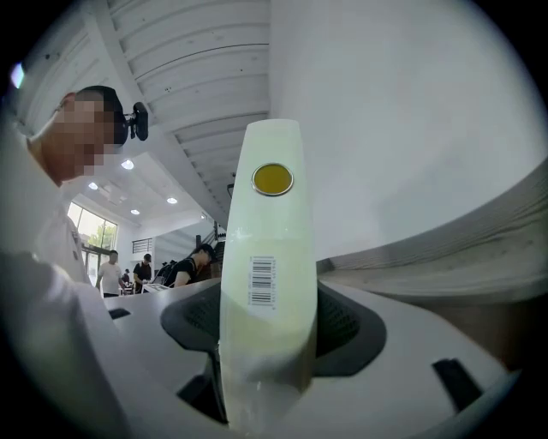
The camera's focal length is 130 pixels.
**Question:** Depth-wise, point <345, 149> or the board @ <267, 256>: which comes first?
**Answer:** The board @ <267, 256>.

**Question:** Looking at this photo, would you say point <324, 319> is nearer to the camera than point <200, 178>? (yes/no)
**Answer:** Yes.

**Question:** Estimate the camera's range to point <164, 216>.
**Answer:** 240.2 inches.

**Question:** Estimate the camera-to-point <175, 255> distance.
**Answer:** 122.1 inches.

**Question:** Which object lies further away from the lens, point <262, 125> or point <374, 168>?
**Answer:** Point <374, 168>.

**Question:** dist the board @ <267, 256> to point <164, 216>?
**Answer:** 341.1 inches.

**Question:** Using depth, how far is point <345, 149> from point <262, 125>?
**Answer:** 13.0 inches.

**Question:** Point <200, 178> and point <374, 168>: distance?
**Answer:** 95.4 inches.

